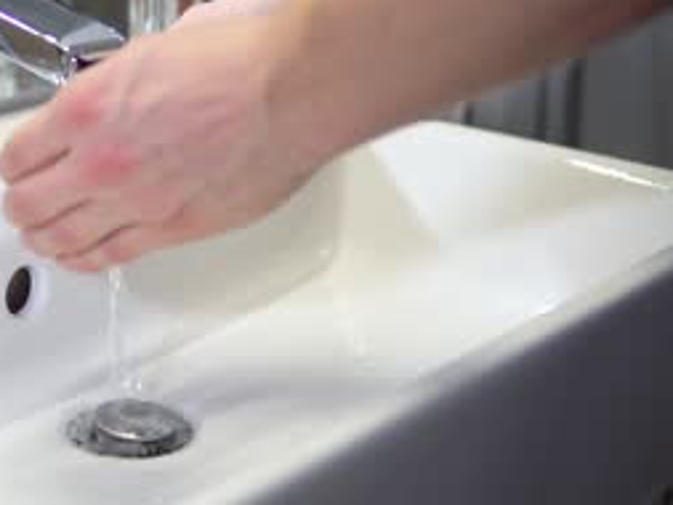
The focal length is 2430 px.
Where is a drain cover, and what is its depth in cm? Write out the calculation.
Position in the image: (131, 429)
Endpoints: (67, 429), (192, 431)
Size in the image = √((192 - 67)² + (431 - 429)²) = 125 px
True size ≈ 6.4 cm
Depth = focal length × true size / size in the image = 2430 × 6.4 / 125 = 124.4 cm
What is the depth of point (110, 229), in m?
1.116
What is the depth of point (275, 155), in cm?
106.3
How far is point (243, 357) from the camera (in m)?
1.333
